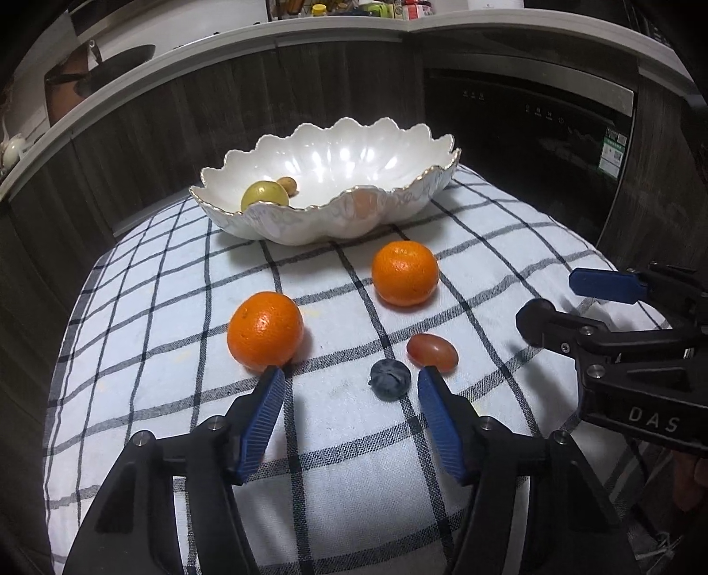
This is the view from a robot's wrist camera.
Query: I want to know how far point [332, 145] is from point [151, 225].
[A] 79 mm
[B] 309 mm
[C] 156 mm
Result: [B]
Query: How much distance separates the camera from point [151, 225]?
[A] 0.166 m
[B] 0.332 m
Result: [B]
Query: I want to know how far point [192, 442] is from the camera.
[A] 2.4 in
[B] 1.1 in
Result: [A]
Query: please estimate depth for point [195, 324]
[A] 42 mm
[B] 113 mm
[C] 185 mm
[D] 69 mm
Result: [C]
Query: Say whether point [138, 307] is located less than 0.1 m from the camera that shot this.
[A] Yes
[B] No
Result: [B]
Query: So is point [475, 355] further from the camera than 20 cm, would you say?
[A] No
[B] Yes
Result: [A]
